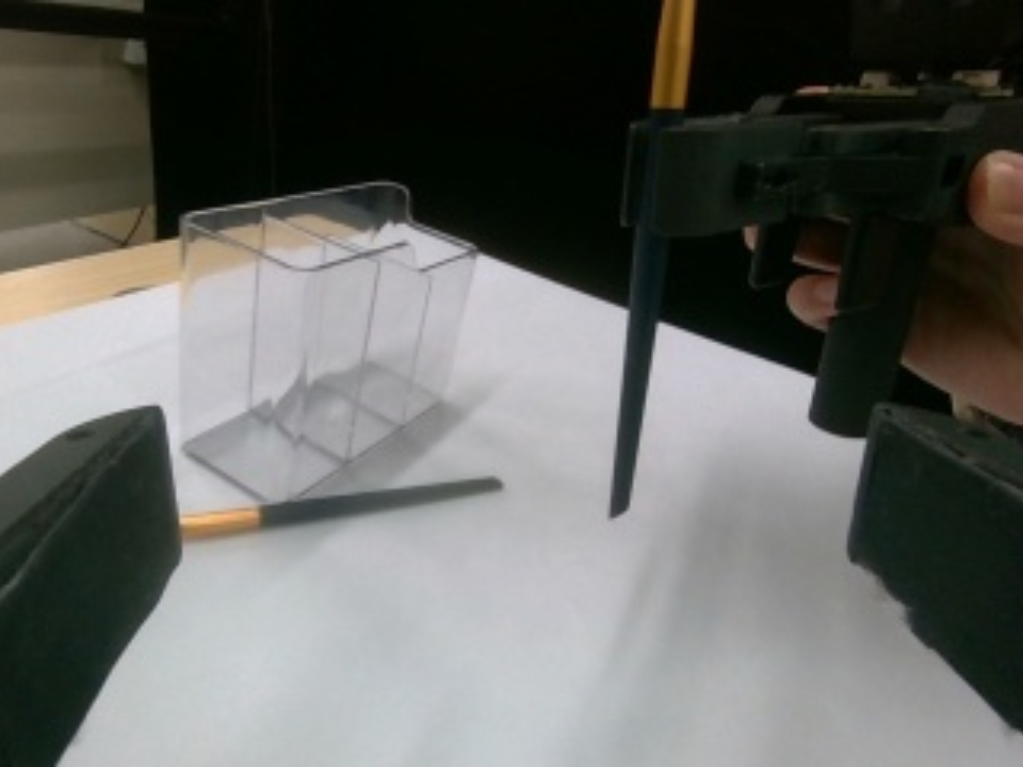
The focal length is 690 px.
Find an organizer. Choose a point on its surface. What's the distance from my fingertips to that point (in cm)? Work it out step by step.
Where the fingertips would meet: pixel (508, 424), depth ≈ 11.2 cm
Organizer: pixel (324, 282), depth ≈ 22.4 cm
Forward = object depth - fingertip depth = 22.4 - 11.2 = 11.2 cm
Right of the fingertips ≈ -4.9 cm
Down from the fingertips ≈ -3.9 cm
Total distance = √(forward² + right² + down²) = √(11.2² + (-4.9)² + (-3.9)²) = 12.8 cm
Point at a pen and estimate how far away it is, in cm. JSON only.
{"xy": [640, 343], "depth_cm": 17.6}
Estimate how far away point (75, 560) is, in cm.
6.1
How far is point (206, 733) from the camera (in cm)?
18.5
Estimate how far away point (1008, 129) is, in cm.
16.7
